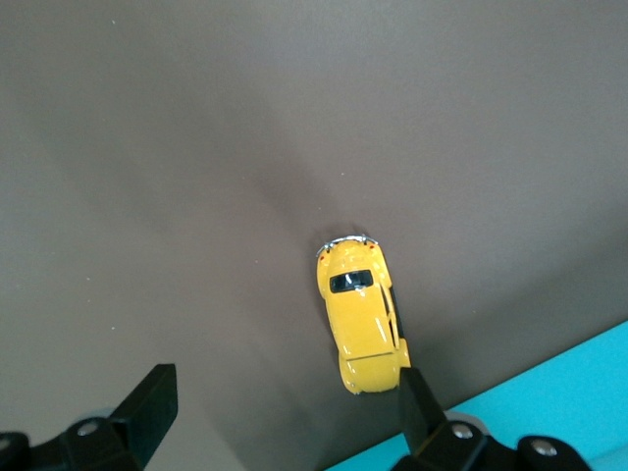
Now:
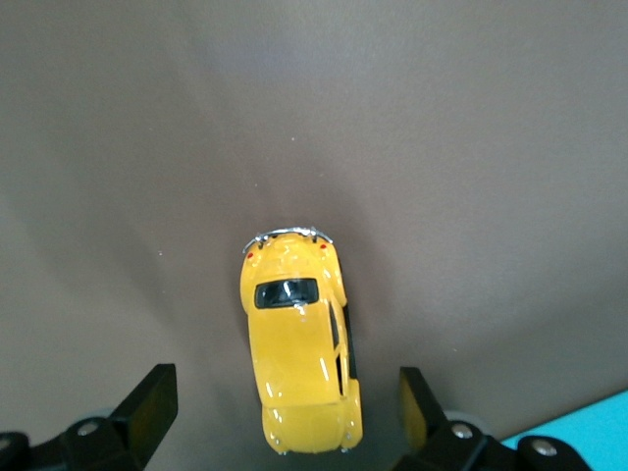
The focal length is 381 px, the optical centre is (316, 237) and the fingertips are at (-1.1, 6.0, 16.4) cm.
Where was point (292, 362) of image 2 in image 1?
[358, 328]
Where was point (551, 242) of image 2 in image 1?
[540, 226]
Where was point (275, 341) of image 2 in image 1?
[345, 315]
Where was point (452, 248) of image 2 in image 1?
[465, 238]
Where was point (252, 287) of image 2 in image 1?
[326, 279]
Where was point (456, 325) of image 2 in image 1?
[473, 293]
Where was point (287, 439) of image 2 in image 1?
[359, 383]
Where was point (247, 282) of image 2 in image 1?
[322, 276]
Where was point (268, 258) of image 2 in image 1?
[335, 259]
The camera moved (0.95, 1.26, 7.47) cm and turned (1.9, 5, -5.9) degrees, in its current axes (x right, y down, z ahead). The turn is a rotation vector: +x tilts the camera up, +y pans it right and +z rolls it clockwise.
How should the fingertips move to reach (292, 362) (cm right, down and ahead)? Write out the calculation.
Match in image 1: (358, 328)
Lens distortion: small
Without the rotation = (358, 328) rotated by (-1.9, -5, 5.9) degrees = (315, 343)
Shift in x = 315 - 292 = 23 px
Pixels from centre = 315 - 316 = -1 px
Depth = (focal length * move right - pixels from centre * move ahead) / shift = (381 * 0.95 - (-1) * 7.47) / 23 = (361.95 - (-7.47)) / 23 = 369.42 / 23 = 16.1 cm
Right of the camera = (x - centre x) * depth / focal length = (292 - 316) * 16.1 / 381 = -1.0 cm
Down from the camera = (y - centre y) * depth / focal length = (362 - 237) * 16.1 / 381 = 5.3 cm
From the fingertips = (right, down, depth) - fingertips = (-1.0, 5.3, 16.1) - (-1.1, 6.0, 16.4) = (0.1, -0.7, -0.3) cm
Between the fingers? yes
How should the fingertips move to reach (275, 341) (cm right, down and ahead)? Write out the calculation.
Match in image 1: (345, 315)
Lens distortion: small
Without the rotation = (345, 315) rotated by (-1.9, -5, 5.9) degrees = (303, 329)
Shift in x = 303 - 275 = 28 px
Pixels from centre = 303 - 316 = -13 px
Depth = (focal length * move right - pixels from centre * move ahead) / shift = (381 * 0.95 - (-13) * 7.47) / 28 = (361.95 - (-97.11)) / 28 = 459.06 / 28 = 16.4 cm
Right of the camera = (x - centre x) * depth / focal length = (275 - 316) * 16.4 / 381 = -1.8 cm
Down from the camera = (y - centre y) * depth / focal length = (341 - 237) * 16.4 / 381 = 4.5 cm
From the fingertips = (right, down, depth) - fingertips = (-1.8, 4.5, 16.4) - (-1.1, 6.0, 16.4) = (-0.7, -1.5, 0.0) cm
Between the fingers? maybe
